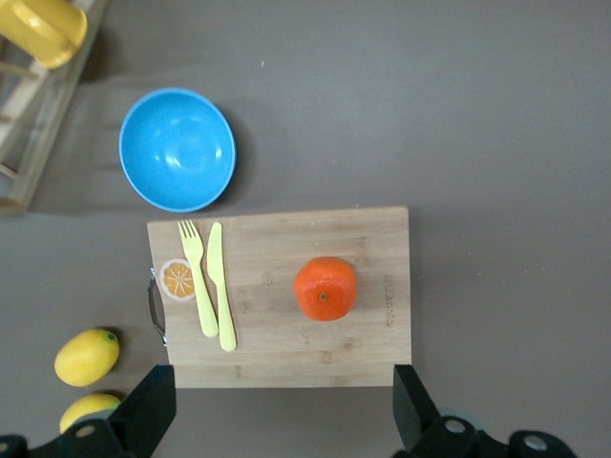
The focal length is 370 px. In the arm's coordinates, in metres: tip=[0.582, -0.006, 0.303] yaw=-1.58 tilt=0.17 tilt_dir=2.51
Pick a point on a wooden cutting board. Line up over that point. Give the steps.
Wooden cutting board: at (287, 348)
Spot straight below the gripper: (325, 228)
Offset right in the picture: about -0.051 m
Offset up in the picture: about -0.161 m
Picture right, in the arm's axes = (cos(yaw), sin(yaw)) = (cos(-1.58), sin(-1.58)) = (-0.009, -1.000)
Picture up, in the arm's axes = (-sin(yaw), cos(yaw)) = (1.000, -0.009)
Move = offset right * picture right + offset up * picture up = -0.051 * (-0.009, -1.000) + (-0.161) * (1.000, -0.009) = (-0.161, 0.052) m
Target = tip + move = (0.582, -0.006) + (-0.161, 0.052) = (0.421, 0.046) m
Distance to move = sqrt((-0.161)^2 + 0.052^2) = 0.169 m
Already lined up (within 0.02 m)? 0.169 >= 0.02, so no
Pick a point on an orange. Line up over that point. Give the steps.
Orange: at (326, 283)
Spot straight below the gripper: (325, 228)
Offset right in the picture: about 0.004 m
Offset up in the picture: about -0.049 m
Picture right, in the arm's axes = (cos(yaw), sin(yaw)) = (cos(-1.58), sin(-1.58)) = (-0.009, -1.000)
Picture up, in the arm's axes = (-sin(yaw), cos(yaw)) = (1.000, -0.009)
Move = offset right * picture right + offset up * picture up = 0.004 * (-0.009, -1.000) + (-0.049) * (1.000, -0.009) = (-0.049, -0.004) m
Target = tip + move = (0.582, -0.006) + (-0.049, -0.004) = (0.533, -0.010) m
Distance to move = sqrt((-0.049)^2 + (-0.004)^2) = 0.049 m
Already lined up (within 0.02 m)? 0.049 >= 0.02, so no
